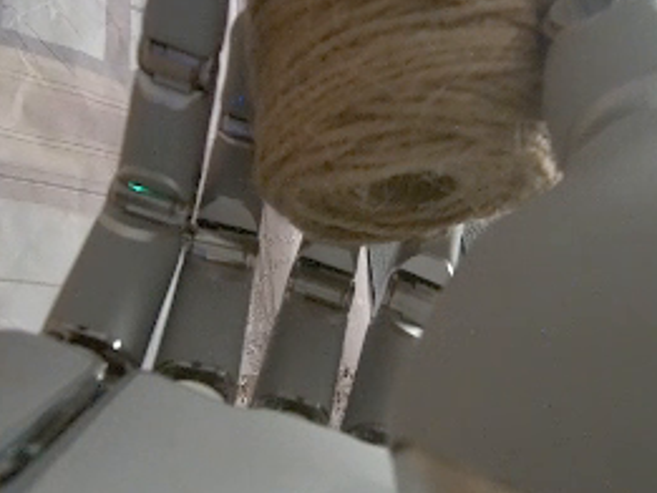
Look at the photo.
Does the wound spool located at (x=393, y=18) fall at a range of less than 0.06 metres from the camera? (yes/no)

no

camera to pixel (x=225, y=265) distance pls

Maybe 0.117 metres.

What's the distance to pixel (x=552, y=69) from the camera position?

Somewhere near 0.090 metres.

